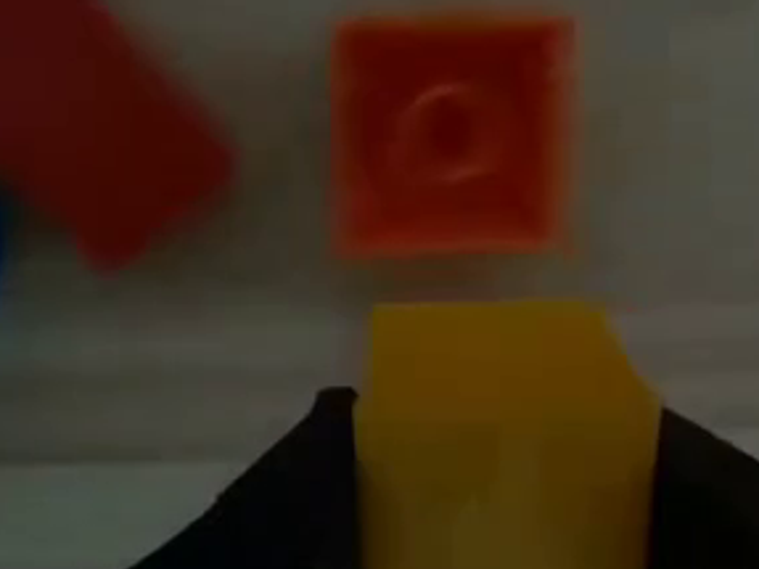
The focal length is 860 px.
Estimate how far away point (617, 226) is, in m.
0.151
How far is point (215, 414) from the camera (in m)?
0.153
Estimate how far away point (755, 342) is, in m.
0.162
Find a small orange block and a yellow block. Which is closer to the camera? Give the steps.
Small orange block: pixel (448, 80), depth ≈ 11.9 cm
Yellow block: pixel (506, 408), depth ≈ 8.7 cm
Compare the depths: 8.7 < 11.9
Closer to the camera: yellow block
